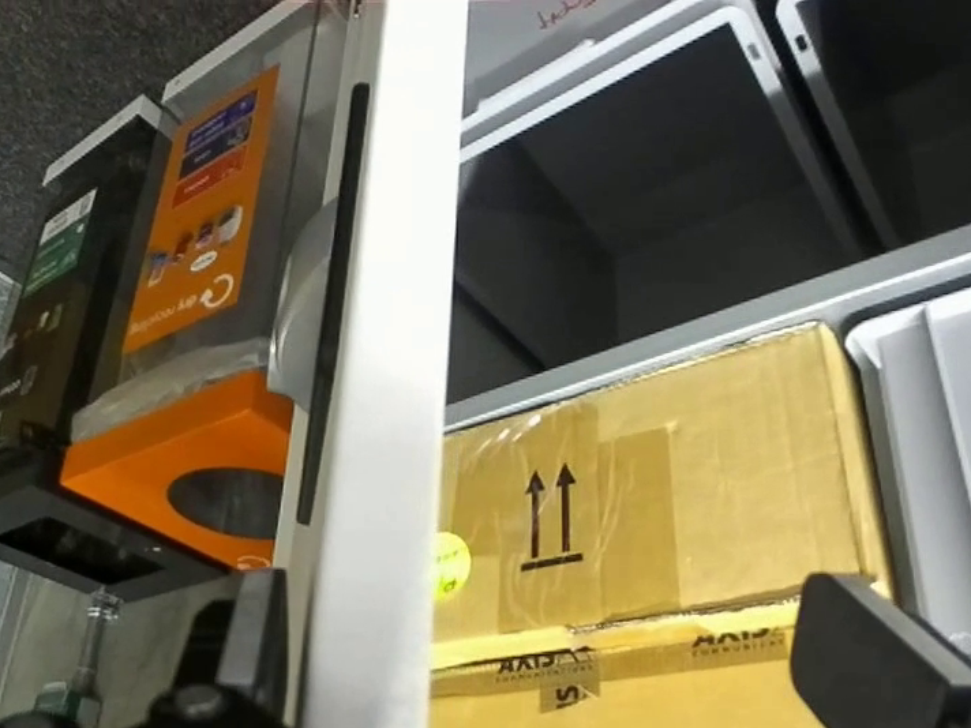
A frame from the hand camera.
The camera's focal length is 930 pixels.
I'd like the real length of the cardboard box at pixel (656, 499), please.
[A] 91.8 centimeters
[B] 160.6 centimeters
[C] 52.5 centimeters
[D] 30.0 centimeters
D
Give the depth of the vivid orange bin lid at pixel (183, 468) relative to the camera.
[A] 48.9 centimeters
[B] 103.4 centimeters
B
